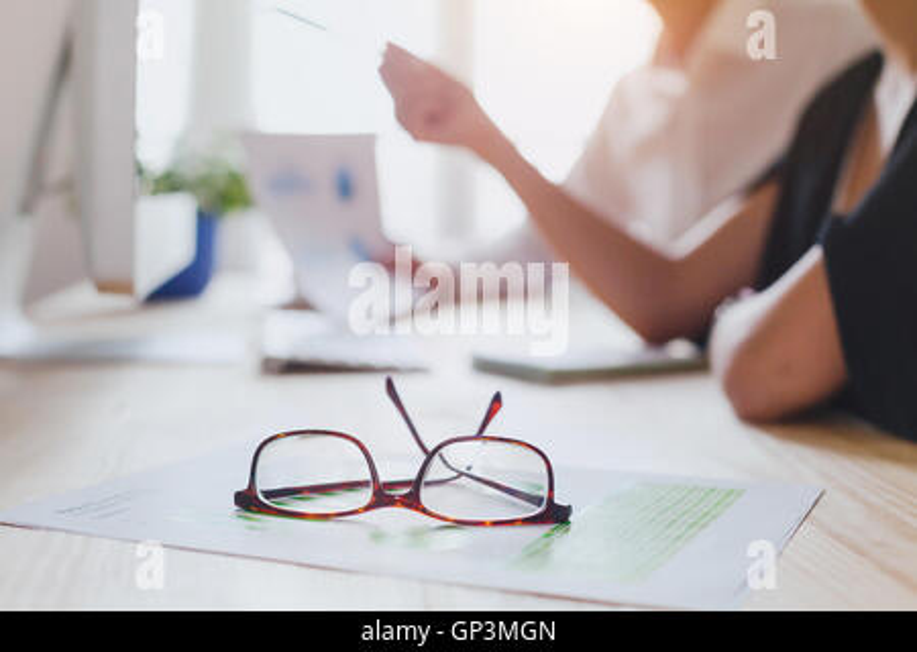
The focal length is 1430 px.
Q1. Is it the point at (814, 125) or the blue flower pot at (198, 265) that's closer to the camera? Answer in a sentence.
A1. It's the point at (814, 125).

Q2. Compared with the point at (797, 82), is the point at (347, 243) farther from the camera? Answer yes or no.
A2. no

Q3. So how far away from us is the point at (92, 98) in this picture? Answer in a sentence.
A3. The point at (92, 98) sits about 1.20 m away.

